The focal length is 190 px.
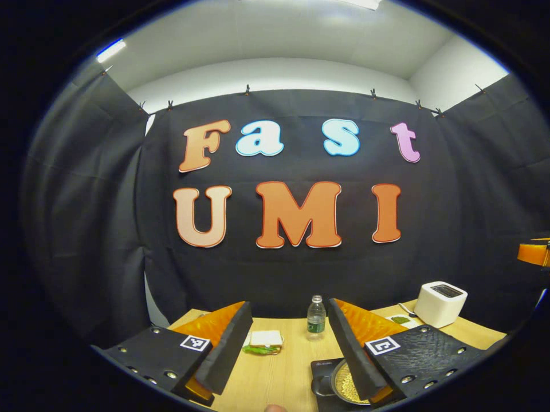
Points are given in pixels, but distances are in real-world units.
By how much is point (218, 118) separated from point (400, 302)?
1393mm

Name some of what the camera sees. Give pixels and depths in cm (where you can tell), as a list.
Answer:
- white ceiling [281, 34]
- black cloth wall [298, 274]: 75.2 cm

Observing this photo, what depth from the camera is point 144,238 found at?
0.763 meters

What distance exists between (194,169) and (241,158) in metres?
0.244

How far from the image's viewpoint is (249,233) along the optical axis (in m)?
0.781

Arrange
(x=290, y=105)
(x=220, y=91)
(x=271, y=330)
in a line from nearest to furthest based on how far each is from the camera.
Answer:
(x=271, y=330) < (x=290, y=105) < (x=220, y=91)

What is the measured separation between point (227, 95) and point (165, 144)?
1.555 feet

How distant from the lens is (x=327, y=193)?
735mm

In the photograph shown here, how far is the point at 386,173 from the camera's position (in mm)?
700

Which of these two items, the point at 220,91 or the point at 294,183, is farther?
the point at 220,91

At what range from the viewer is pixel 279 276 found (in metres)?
0.763

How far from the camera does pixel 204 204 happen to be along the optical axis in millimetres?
804

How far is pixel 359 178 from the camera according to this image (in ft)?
2.377

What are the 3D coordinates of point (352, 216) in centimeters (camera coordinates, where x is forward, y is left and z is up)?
(72.2, -32.7, -4.8)

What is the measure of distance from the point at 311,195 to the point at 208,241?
52.2 centimetres

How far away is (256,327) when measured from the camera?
1.918 ft

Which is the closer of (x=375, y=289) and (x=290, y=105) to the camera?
(x=375, y=289)

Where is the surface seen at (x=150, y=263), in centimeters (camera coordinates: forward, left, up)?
(75.9, 66.5, -33.4)
